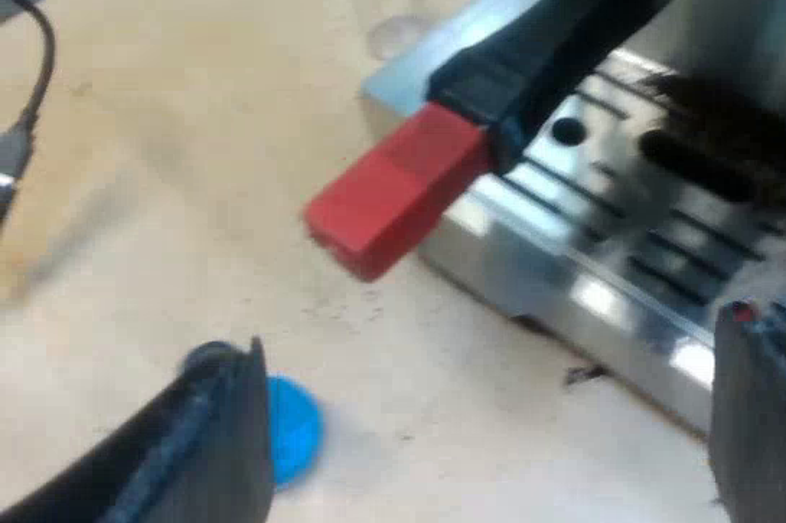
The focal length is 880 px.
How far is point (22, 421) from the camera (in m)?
0.409
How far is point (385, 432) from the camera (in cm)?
38.7
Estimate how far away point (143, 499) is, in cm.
7.6
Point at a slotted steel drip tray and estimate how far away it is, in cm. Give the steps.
Pixel: (661, 202)
Opposite edges: (617, 374), (772, 119)
Span in pixels = sqrt((772 - 617)^2 + (374 - 119)^2) = 298 px
Actual span ≈ 13.6 cm
Distance from the camera = focal length * actual span / span in pixels = 880 * 13.6 / 298 = 40.2 cm
